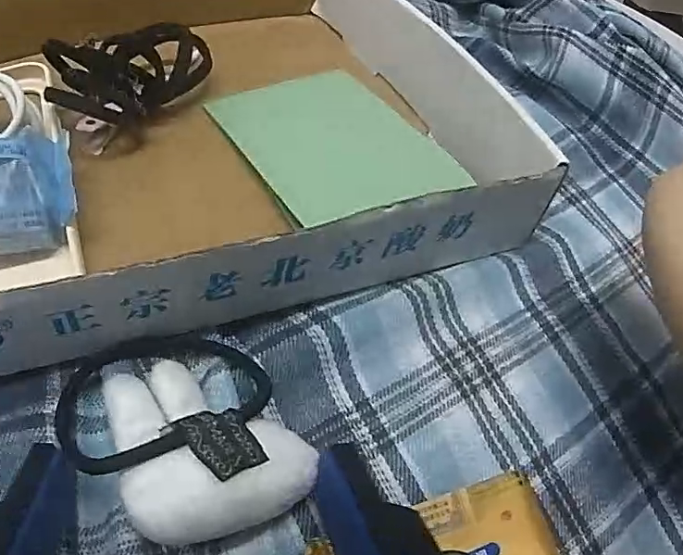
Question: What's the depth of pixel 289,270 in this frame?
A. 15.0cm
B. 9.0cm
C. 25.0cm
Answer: A. 15.0cm

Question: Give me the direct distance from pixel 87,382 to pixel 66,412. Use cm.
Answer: 1.1cm

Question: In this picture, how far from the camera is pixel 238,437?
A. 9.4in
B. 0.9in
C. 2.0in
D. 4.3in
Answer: D. 4.3in

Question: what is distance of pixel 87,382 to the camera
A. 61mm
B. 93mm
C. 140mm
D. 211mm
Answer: C. 140mm

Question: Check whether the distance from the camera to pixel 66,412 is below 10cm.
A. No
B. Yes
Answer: A. No

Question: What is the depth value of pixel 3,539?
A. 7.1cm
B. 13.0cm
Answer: A. 7.1cm

